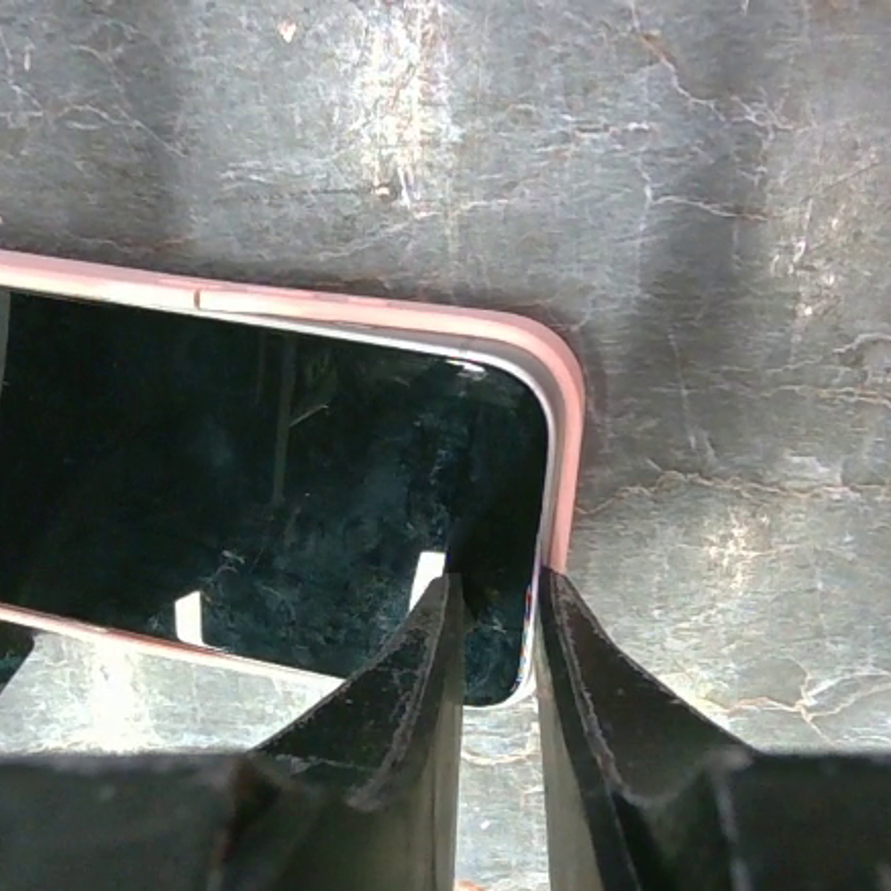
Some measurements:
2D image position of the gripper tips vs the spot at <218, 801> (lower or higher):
higher
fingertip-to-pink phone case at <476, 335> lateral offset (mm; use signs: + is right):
-3
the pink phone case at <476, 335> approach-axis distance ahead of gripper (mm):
26
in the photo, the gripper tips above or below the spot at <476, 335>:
below
